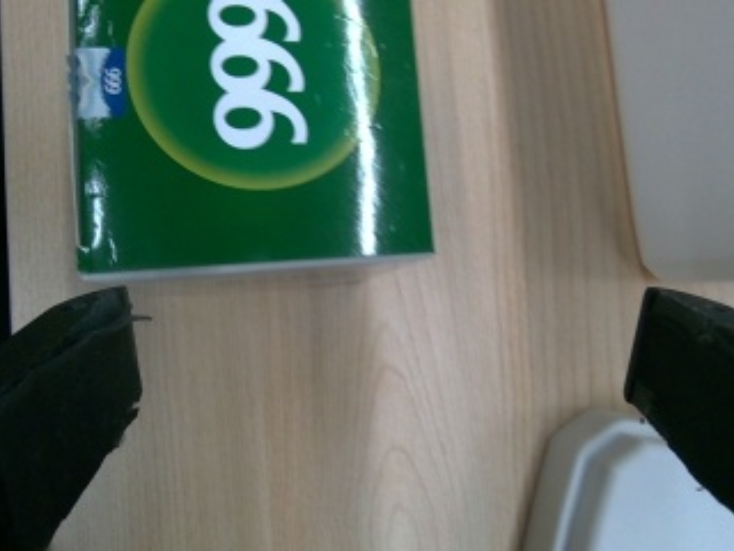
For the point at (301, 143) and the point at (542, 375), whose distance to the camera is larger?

point at (542, 375)

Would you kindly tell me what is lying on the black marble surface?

The surface is light wood-grain, not black marble; a green box and pale objects are on it.

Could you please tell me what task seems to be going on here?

Possibly picking up a boxed item

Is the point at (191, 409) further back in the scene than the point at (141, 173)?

Yes.

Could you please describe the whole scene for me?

A shiny green box with white numerals inside a yellow-edged circle lies on a light wood-grain surface. Two pale objects are partly in view on the right, one at the top and one at the bottom. Dark gripper fingers reach in from the left and right edges.

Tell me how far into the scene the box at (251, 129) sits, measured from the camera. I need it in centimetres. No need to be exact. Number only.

10

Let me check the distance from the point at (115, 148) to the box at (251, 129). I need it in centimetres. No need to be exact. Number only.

3

